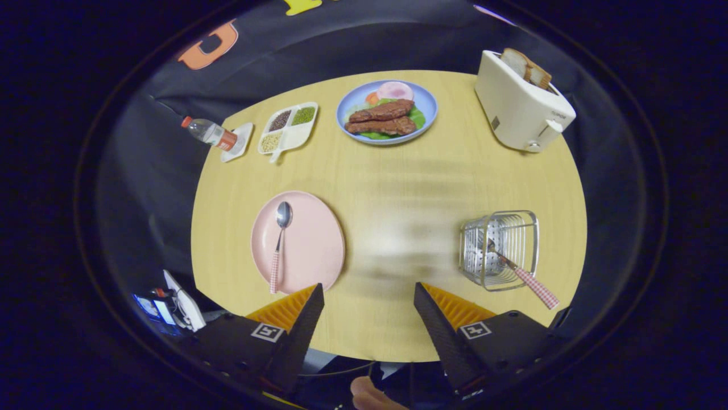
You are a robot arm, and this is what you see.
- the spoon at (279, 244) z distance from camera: 30.6 centimetres.
